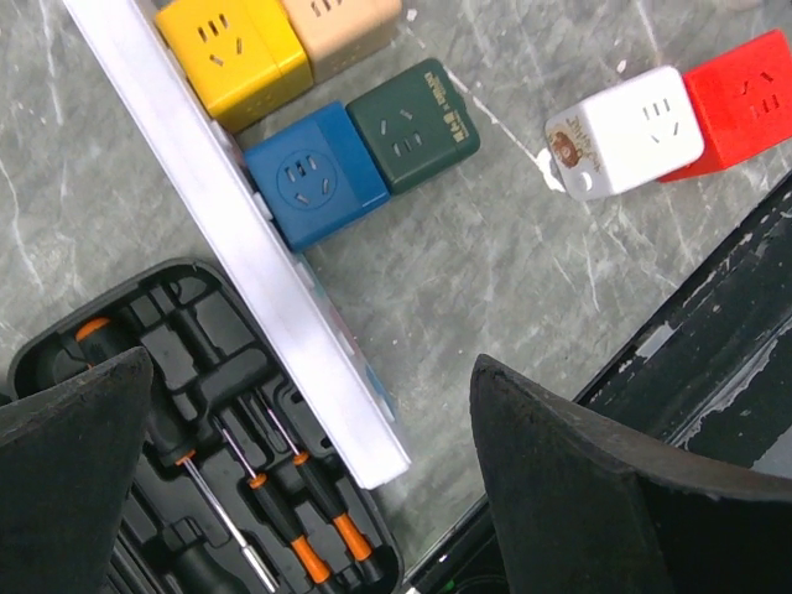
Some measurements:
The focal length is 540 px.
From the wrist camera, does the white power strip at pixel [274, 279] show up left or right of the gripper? left
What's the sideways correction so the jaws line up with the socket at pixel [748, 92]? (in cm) right by 23.6 cm
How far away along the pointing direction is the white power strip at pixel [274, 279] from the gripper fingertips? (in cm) approximately 9.4 cm
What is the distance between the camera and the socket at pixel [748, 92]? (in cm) approximately 29.4 cm
